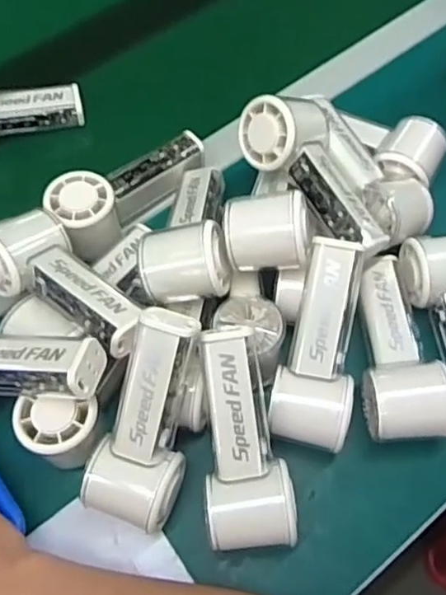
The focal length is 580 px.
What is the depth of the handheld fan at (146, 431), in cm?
39.8
